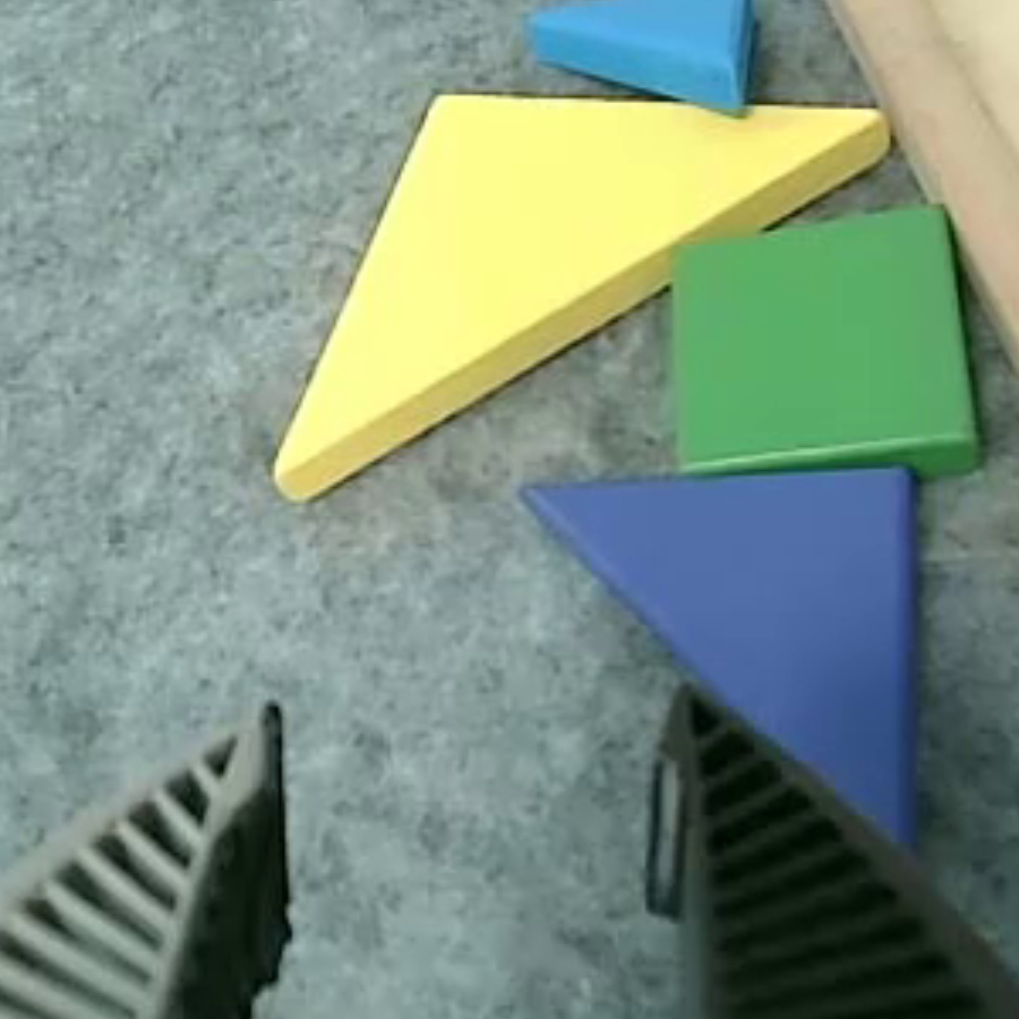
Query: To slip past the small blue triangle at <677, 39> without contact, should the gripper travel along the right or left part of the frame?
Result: left
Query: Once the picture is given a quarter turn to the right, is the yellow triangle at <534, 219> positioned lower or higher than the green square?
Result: higher
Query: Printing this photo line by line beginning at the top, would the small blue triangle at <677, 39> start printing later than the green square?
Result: no
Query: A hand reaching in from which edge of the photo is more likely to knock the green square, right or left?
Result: right
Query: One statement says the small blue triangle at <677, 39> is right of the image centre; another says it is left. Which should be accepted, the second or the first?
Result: the first
